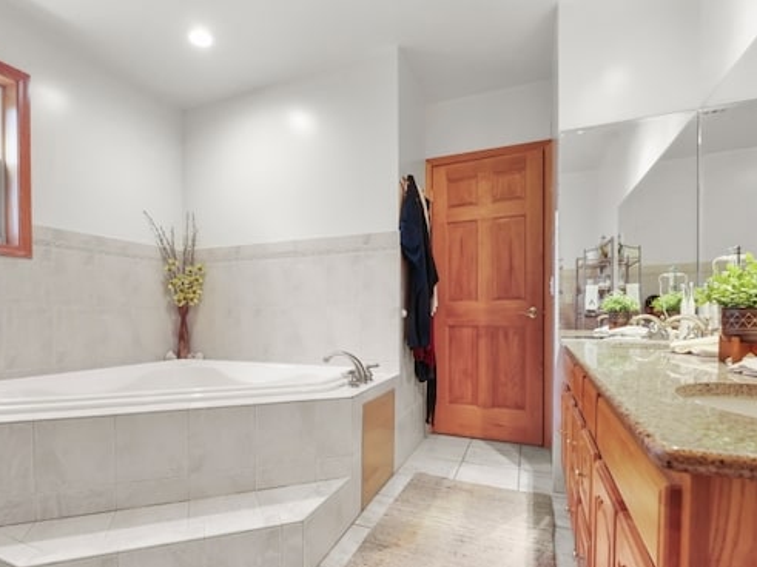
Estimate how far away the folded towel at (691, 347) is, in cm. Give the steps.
Opposite edges: (669, 346), (718, 345)
Actual span ≈ 15.9 cm
Apparent span = √((718 − 669)² + (346 − 345)²) = 49 px
Focal length ≈ 390 px
Distance = focal length × actual span ÷ apparent span = 390 × 15.9 ÷ 49 = 126.6 cm
